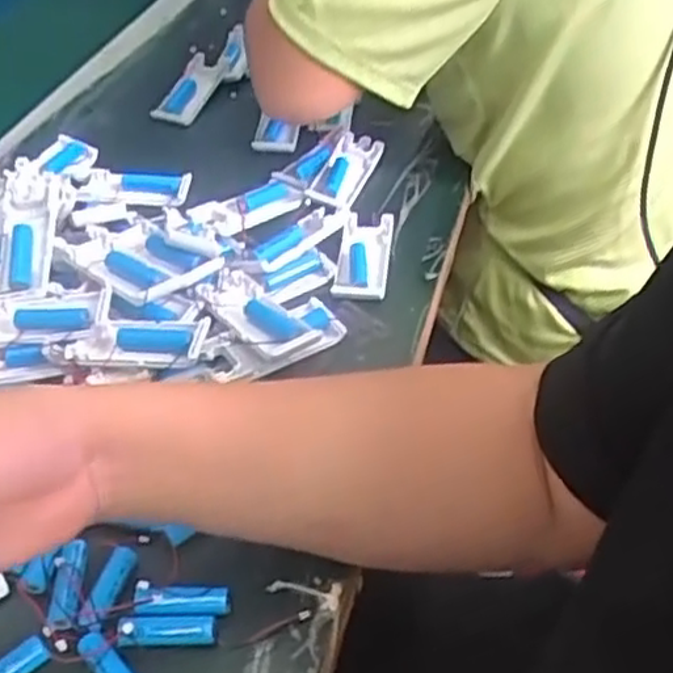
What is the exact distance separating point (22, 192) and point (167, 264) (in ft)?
0.480

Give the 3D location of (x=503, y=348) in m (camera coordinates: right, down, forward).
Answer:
(0.162, 0.012, 0.827)

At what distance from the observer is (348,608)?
456 millimetres

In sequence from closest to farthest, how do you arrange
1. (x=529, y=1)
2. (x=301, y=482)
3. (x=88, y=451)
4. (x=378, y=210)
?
(x=88, y=451), (x=301, y=482), (x=529, y=1), (x=378, y=210)

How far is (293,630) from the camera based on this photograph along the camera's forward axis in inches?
17.13

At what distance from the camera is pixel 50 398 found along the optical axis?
373mm

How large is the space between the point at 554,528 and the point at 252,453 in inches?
6.78

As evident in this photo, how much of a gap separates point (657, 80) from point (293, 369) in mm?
354

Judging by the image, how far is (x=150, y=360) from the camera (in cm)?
53.8

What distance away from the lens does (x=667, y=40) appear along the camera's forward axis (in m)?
0.632

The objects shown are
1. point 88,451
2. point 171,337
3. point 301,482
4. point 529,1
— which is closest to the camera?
point 88,451

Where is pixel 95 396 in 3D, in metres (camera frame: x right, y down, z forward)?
(-0.109, 0.027, 0.382)

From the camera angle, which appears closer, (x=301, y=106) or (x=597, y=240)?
(x=301, y=106)

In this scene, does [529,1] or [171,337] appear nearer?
[171,337]

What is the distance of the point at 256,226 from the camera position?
0.687 metres

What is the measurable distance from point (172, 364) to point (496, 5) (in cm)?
34.4

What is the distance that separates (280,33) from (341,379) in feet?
1.003

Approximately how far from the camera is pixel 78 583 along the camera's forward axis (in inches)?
17.36

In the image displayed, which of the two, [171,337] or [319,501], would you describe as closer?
[319,501]

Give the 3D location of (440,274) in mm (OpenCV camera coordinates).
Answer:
(80, -48, 660)

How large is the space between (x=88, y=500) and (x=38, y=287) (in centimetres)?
24.2

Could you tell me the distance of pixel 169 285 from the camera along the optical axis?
571 mm

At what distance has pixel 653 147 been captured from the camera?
0.673 m
